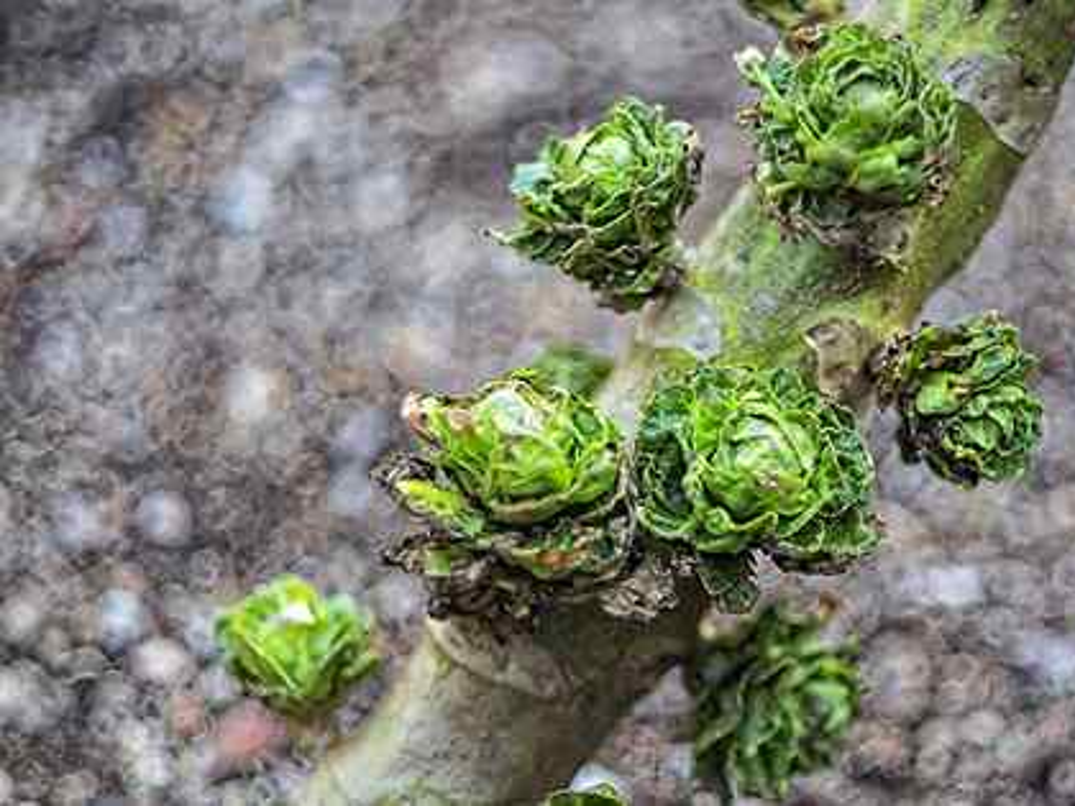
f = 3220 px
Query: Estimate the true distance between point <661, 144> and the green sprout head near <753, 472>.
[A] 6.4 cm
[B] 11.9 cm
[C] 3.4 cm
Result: A
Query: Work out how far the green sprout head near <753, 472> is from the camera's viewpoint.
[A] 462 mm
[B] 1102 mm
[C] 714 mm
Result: A
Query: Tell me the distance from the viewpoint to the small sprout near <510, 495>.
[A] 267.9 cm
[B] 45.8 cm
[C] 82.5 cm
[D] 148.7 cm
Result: B
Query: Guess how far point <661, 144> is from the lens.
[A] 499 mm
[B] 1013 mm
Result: A
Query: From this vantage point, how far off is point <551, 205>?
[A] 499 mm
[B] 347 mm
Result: A
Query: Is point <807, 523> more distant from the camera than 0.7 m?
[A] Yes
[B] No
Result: B
